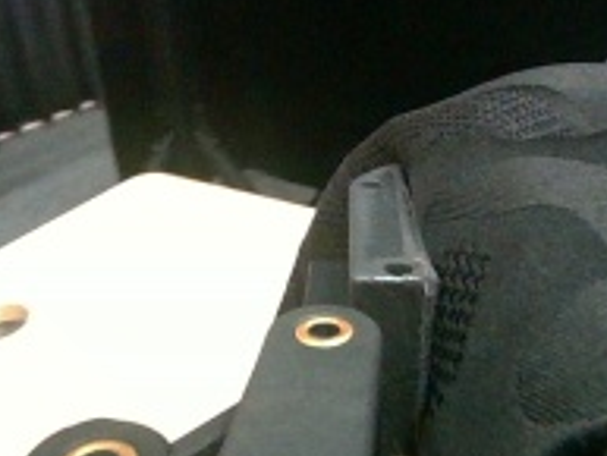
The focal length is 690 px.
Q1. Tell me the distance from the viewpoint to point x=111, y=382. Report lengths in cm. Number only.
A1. 45.0

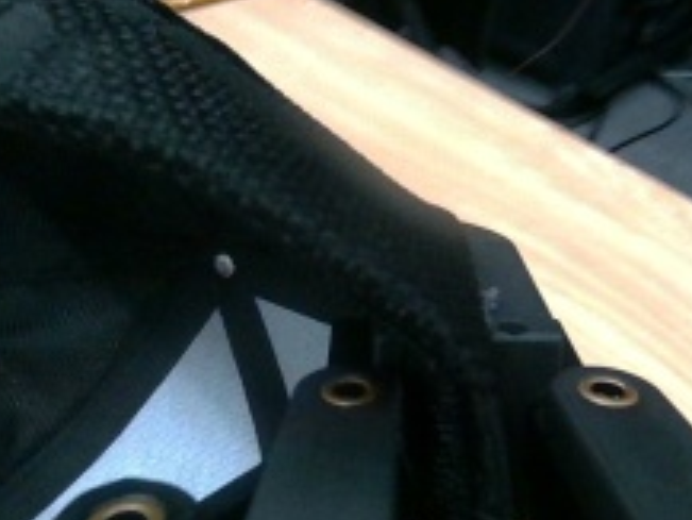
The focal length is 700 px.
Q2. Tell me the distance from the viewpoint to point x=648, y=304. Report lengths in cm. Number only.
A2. 37.2

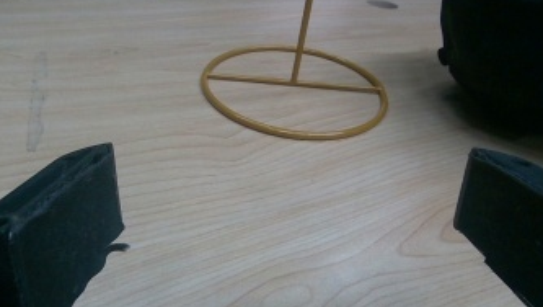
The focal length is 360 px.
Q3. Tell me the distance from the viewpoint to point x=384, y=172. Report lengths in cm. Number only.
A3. 23.2

